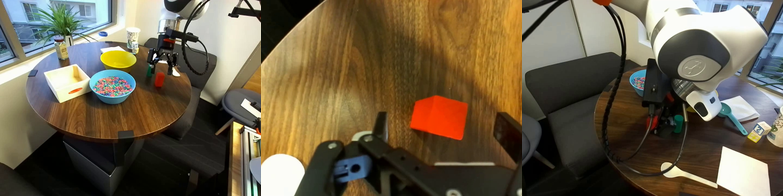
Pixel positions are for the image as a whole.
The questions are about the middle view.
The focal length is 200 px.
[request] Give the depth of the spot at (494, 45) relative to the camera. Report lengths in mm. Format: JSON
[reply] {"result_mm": 235}
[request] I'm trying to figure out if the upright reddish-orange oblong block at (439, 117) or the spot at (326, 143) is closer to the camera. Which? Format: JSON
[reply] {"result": "spot at (326, 143)"}
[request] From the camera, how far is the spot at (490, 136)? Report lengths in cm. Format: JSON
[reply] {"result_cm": 22.4}
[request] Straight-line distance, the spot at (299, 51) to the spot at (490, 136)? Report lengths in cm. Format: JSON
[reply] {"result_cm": 22.3}
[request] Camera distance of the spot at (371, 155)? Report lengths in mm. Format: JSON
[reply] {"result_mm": 104}
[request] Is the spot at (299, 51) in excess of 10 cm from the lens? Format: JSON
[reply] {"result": true}
